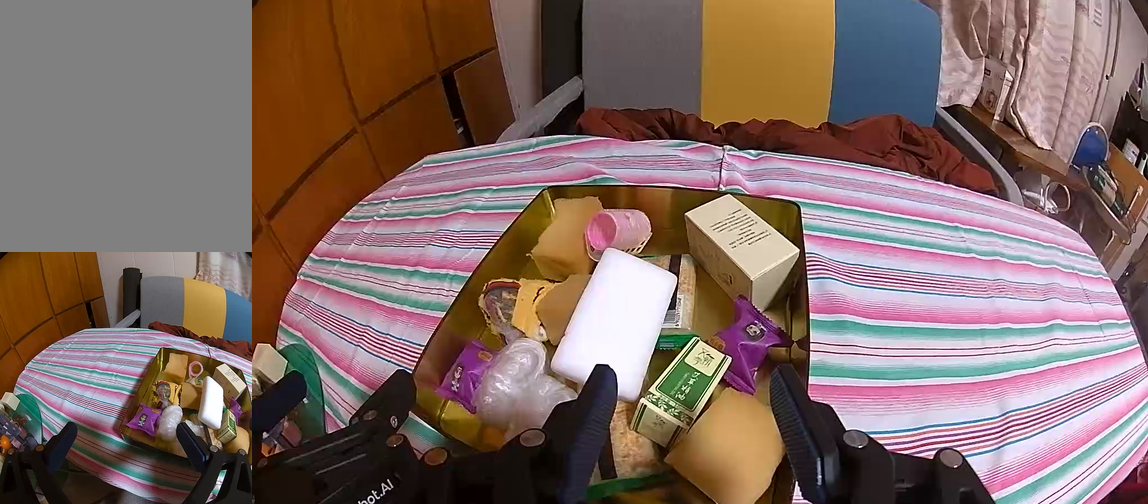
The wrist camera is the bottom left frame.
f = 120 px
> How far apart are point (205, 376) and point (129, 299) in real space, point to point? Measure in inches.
Somewhere around 40.7 in.
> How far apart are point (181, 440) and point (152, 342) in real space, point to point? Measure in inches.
Somewhere around 16.8 in.
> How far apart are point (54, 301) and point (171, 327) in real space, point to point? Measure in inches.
Somewhere around 32.7 in.
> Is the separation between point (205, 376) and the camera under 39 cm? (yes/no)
Yes.
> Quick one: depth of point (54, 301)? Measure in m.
Depth: 0.626 m.
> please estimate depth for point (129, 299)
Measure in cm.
Roughly 97.1 cm from the viewpoint.
